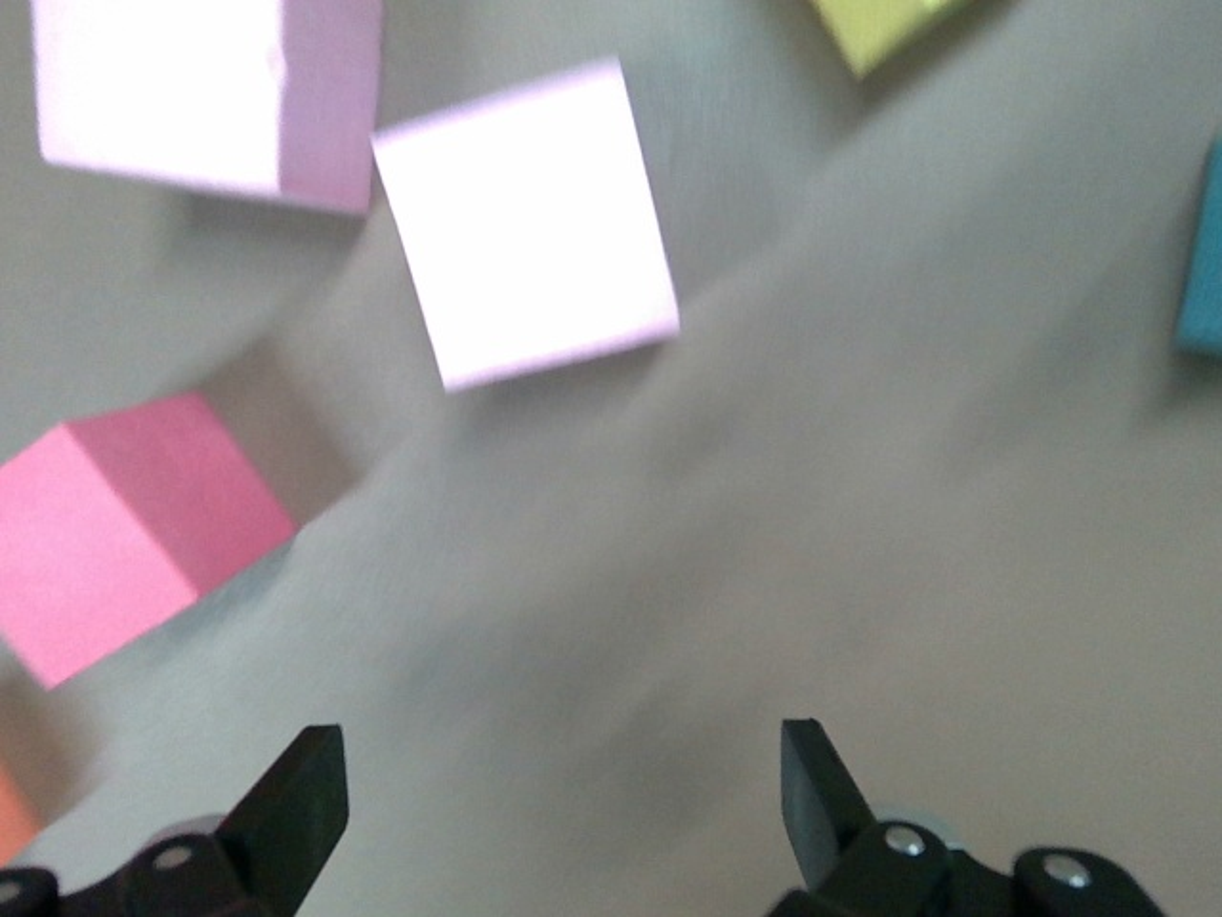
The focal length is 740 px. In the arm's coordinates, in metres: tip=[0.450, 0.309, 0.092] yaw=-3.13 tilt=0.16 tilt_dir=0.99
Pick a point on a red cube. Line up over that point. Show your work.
Red cube: pixel (117, 543)
Where the gripper would land: (606, 564)
Error right in the picture ≈ -0.131 m
Error up in the picture ≈ 0.028 m
Picture right, in the arm's axes = (cos(yaw), sin(yaw)) = (cos(-3.13), sin(-3.13)) = (-1.000, -0.012)
Picture up, in the arm's axes = (-sin(yaw), cos(yaw)) = (0.012, -1.000)
Move = error right × picture right + error up × picture up = -0.131 × (-1.000, -0.012) + 0.028 × (0.012, -1.000) = (0.131, -0.026) m
Target = tip + move = (0.450, 0.309) + (0.131, -0.026) = (0.581, 0.283) m
Distance to move = √(0.131² + (-0.026)²) = 0.134 m
Lined up to begin with (within 0.02 m)? 0.134 ≥ 0.02, so no
